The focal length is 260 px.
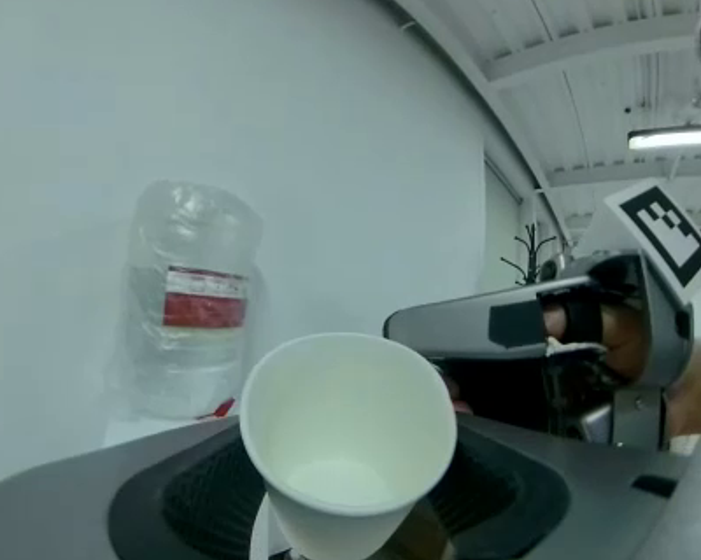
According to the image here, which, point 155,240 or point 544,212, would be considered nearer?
point 155,240

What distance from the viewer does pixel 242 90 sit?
0.671m

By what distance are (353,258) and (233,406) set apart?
0.626 m

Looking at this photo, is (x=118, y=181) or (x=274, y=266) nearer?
(x=118, y=181)

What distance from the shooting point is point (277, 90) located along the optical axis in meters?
0.747

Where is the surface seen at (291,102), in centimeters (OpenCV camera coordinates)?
(-19.1, -59.6, 78.2)

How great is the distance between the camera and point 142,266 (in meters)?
0.360

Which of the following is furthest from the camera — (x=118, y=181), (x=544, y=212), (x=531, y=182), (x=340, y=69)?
(x=544, y=212)

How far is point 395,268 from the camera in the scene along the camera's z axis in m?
1.104

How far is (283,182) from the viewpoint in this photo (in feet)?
2.531

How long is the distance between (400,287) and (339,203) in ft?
1.473

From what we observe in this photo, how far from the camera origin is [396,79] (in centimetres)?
114.7

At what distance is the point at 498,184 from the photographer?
242.3 centimetres

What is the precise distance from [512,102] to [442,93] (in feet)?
2.976

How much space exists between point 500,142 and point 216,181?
2.467 m

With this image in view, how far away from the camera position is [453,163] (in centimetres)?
146.9

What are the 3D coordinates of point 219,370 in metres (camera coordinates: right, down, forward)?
(-0.234, 0.161, 0.428)
